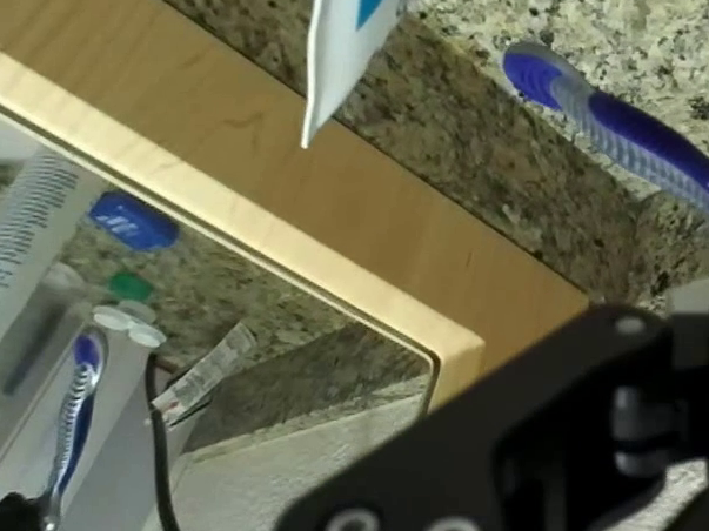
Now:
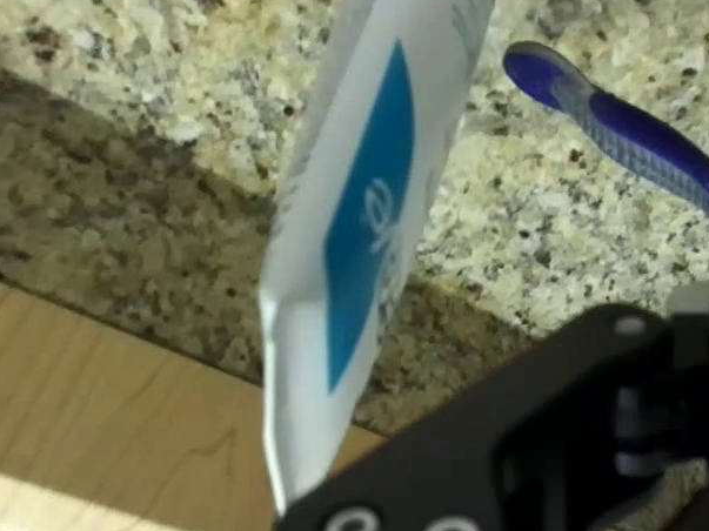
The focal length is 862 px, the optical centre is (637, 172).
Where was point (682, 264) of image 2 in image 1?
[668, 68]
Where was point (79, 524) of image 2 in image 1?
[132, 153]
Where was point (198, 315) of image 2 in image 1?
[242, 15]
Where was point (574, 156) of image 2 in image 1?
out of view
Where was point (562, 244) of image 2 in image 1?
[565, 28]
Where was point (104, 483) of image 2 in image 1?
[154, 126]
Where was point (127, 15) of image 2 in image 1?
out of view
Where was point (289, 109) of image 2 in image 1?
out of view
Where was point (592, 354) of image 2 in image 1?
on the gripper
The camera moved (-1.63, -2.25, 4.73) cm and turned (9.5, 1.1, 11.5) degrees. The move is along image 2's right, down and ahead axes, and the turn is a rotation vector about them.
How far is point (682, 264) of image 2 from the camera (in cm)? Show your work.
Same point in image 1: (668, 68)
Lens distortion: small
Corrected for the turn = (668, 68) rotated by (-9.5, -1.1, -11.5) degrees = (644, 208)
Shift in y = 208 − 264 = -56 px
Pixels from centre = 208 − 172 = 36 px
Depth = (focal length × move down − pixels from centre × move ahead) / shift = (862 × (-2.25) − 36 × 4.73) / (-56) = (-1939.5 − 170.28) / (-56) = -2109.78 / (-56) = 37.7 cm
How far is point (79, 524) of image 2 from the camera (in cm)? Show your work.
Same point in image 1: (132, 153)
Lens distortion: small
Corrected for the turn = (132, 153) rotated by (-9.5, -1.1, -11.5) degrees = (120, 403)
Shift in y = 403 − 524 = -121 px
Pixels from centre = 403 − 172 = 231 px
Depth = (focal length × move down − pixels from centre × move ahead) / shift = (862 × (-2.25) − 231 × 4.73) / (-121) = (-1939.5 − 1092.63) / (-121) = -3032.13 / (-121) = 25.1 cm
